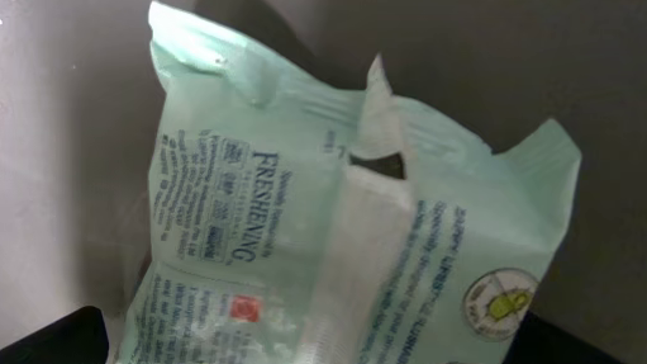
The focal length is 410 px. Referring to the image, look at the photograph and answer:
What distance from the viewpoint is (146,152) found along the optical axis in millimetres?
94

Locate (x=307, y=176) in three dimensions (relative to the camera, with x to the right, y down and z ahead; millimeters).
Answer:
(-3, -1, 72)

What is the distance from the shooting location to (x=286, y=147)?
72mm

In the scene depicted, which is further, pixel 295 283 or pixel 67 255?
pixel 67 255

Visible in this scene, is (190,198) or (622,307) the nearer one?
(190,198)

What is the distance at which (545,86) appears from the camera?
9.3cm

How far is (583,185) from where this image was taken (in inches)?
3.83

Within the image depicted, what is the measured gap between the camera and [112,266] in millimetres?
98

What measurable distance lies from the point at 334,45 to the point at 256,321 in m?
0.060

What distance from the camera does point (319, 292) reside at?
0.077 m

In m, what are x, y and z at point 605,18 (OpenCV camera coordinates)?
(0.060, -0.035, 0.091)

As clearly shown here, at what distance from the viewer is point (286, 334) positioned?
0.259ft

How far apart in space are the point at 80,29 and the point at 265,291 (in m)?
0.071

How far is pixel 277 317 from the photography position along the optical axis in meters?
0.078

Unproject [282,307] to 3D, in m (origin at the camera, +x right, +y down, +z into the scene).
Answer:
(-0.008, 0.024, 0.078)

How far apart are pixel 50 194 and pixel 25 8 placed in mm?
42

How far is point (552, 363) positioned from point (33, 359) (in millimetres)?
95

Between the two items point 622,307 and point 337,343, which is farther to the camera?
point 622,307

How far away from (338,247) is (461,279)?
0.85 inches

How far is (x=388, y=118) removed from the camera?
0.248 ft
